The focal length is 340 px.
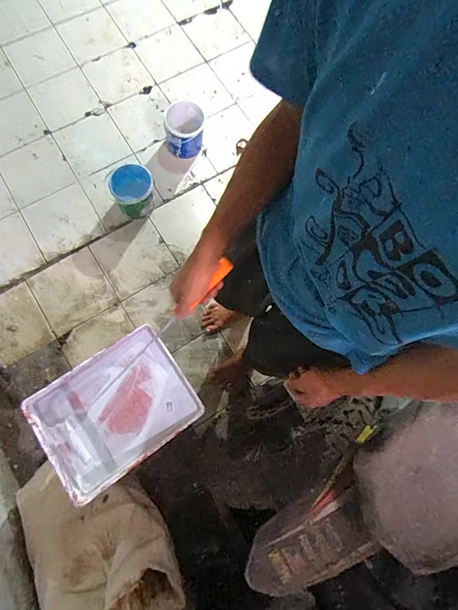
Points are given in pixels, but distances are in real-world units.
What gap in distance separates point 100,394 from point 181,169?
3.687 ft

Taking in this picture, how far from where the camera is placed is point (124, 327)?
1406 mm

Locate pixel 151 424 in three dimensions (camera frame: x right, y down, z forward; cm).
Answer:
(-20.4, 29.5, 86.8)

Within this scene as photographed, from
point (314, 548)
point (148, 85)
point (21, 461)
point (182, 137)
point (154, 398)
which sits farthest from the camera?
point (148, 85)

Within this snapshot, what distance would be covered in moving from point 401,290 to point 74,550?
1.129 metres

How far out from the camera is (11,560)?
103.3 centimetres

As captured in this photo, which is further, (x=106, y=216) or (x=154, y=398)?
(x=106, y=216)

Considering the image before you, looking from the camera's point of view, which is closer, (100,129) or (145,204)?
(145,204)

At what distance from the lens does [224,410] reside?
136.3 cm

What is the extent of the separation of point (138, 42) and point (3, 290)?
1451 millimetres

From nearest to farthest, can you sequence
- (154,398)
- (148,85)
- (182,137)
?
(154,398) < (182,137) < (148,85)

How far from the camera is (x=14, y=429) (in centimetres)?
129.4

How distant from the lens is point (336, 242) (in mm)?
356

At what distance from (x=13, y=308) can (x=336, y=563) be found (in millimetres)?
1397

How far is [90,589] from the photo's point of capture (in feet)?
3.134

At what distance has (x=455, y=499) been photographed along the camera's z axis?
0.619 m

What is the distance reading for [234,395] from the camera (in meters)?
1.390

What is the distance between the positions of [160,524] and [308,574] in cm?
53.5

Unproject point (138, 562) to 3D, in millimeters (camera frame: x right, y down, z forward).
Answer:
(-241, 660, 912)

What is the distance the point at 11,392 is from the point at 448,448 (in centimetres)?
138.8

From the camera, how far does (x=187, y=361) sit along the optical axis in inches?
56.15

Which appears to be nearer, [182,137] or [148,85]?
[182,137]

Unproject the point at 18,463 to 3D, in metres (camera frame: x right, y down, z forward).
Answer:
(-0.792, 0.582, 1.238)
